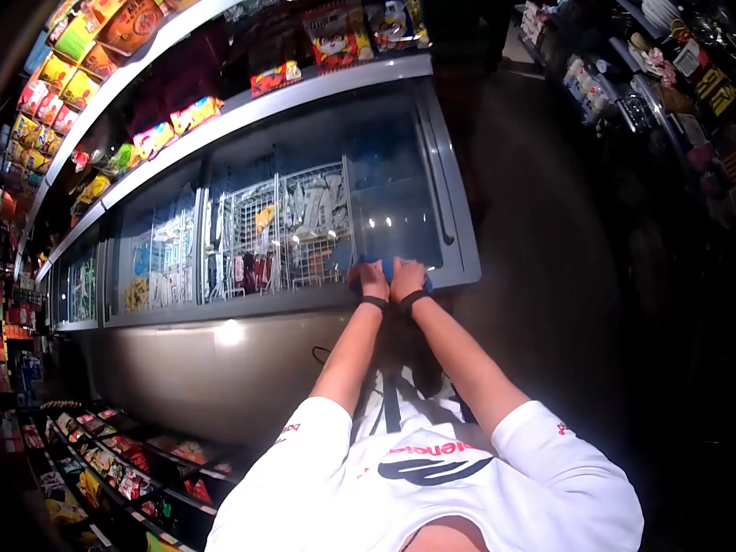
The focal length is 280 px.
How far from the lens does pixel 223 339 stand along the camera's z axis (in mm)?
1666

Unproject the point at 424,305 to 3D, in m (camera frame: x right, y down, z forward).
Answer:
(0.099, 0.051, 0.485)

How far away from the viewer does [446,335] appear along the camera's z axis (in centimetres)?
39.9

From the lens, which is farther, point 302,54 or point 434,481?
point 302,54

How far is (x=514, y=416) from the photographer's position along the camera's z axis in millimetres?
269

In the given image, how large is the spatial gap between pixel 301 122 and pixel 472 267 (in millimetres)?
880

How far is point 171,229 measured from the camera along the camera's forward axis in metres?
1.230

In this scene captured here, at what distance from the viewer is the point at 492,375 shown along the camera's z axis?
1.067 ft

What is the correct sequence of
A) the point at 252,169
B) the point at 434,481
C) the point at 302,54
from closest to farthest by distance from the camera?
1. the point at 434,481
2. the point at 302,54
3. the point at 252,169

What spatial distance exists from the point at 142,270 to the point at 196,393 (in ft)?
3.797

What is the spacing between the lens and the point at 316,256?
1.110m

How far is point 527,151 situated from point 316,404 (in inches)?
67.21

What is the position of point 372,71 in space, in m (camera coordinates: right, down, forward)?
(0.003, -0.439, 0.491)

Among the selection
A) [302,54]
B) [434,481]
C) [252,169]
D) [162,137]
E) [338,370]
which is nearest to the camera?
[434,481]

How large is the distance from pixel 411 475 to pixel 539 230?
1.389 meters

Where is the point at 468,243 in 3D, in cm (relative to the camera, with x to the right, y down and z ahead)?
(25.6, -8.4, 69.2)

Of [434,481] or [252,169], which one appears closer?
[434,481]

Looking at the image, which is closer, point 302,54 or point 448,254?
point 302,54

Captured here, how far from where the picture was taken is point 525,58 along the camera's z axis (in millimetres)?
1622

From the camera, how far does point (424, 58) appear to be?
1.510 feet

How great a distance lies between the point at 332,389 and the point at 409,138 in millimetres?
1019

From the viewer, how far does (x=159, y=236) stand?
4.113 feet

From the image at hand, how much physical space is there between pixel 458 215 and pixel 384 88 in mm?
698
